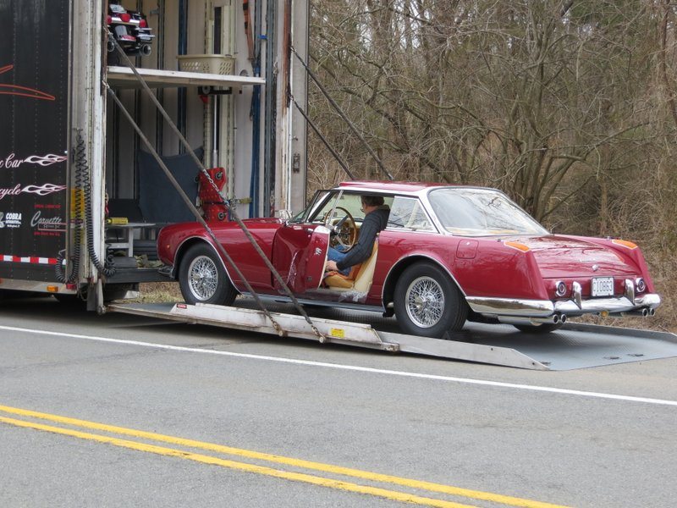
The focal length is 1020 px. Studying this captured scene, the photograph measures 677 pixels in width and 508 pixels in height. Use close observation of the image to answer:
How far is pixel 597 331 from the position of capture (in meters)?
11.2

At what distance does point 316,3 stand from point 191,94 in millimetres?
5880

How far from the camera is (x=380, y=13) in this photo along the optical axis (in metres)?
19.0

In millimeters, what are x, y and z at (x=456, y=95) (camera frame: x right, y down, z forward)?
(2135, -2869, 18422)

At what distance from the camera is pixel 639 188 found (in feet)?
56.6

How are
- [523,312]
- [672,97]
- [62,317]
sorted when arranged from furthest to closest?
[672,97]
[62,317]
[523,312]

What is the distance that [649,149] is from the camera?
17.2m

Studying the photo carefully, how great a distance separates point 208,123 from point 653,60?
290 inches

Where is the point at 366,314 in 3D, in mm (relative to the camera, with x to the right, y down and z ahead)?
(358, 765, 12875)

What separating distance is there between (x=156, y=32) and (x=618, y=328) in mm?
7805

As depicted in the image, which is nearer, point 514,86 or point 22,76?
point 22,76

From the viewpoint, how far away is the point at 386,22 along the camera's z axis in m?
19.0

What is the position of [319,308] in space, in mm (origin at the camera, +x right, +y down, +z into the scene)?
(-244, 701, 13078)

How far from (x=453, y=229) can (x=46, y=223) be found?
16.0ft

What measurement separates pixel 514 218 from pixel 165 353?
3.97 metres

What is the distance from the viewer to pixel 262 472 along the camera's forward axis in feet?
18.9

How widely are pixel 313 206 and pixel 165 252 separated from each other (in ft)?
6.86

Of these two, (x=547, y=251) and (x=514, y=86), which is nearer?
(x=547, y=251)

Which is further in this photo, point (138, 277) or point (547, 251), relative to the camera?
point (138, 277)

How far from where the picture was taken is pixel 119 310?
1197cm

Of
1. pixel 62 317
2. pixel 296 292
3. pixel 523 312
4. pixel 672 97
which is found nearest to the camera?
pixel 523 312

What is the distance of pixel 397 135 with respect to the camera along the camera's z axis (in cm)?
1934

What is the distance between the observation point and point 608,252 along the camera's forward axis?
10188 millimetres
